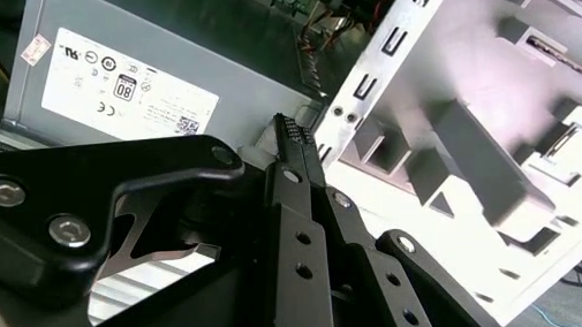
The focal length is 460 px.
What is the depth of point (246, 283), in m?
0.086
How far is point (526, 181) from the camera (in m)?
0.271
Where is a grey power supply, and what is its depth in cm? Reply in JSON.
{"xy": [140, 50], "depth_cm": 20.7}
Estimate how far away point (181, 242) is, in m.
0.111
